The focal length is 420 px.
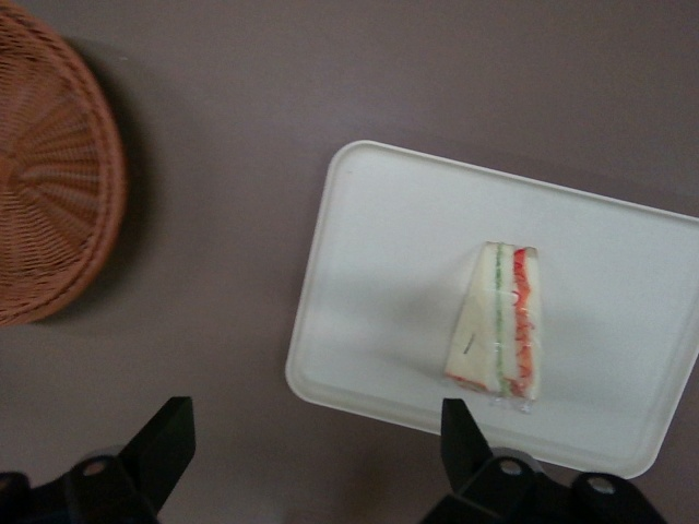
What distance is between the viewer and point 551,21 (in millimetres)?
368

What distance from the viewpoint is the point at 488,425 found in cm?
42.9

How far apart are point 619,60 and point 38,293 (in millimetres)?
578

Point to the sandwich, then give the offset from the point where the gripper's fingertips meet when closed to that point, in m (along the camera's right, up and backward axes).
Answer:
(497,323), offset (0.138, 0.004, -0.204)

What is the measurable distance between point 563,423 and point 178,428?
40.5cm

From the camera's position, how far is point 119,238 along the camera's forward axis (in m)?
0.43

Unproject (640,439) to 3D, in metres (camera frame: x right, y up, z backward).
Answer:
(0.286, -0.171, -0.418)

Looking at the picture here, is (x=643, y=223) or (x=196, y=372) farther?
(x=196, y=372)

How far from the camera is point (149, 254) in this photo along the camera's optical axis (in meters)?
0.43

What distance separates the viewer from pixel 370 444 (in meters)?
0.44

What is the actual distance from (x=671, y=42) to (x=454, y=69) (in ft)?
0.60

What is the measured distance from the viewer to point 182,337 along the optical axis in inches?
17.41

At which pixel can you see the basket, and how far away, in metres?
(49, 176), 0.411 metres

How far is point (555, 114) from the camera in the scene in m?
0.38

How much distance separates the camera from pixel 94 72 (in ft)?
1.33

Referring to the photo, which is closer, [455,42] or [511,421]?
[455,42]

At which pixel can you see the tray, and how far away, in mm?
[382, 284], 416 mm

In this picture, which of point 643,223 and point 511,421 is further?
point 511,421

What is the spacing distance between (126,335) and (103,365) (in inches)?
1.77

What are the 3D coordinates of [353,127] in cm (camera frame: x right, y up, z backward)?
(0.1, 13.1, -39.5)
